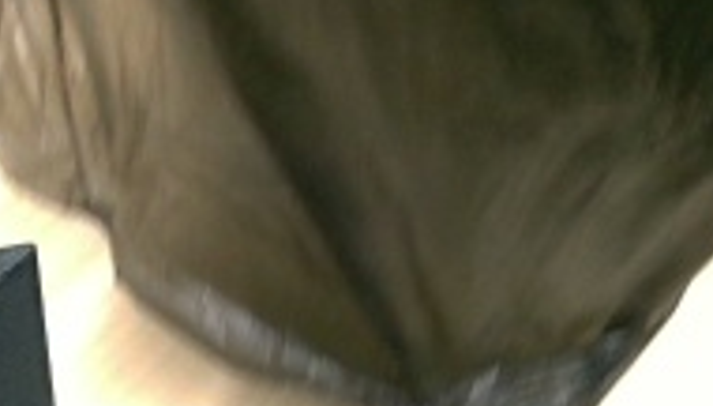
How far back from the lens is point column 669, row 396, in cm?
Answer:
27.8 cm.
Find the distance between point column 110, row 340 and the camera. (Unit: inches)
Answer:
11.6 in.
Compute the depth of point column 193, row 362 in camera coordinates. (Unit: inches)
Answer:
11.4 in.
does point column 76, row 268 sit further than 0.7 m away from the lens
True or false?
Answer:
False.
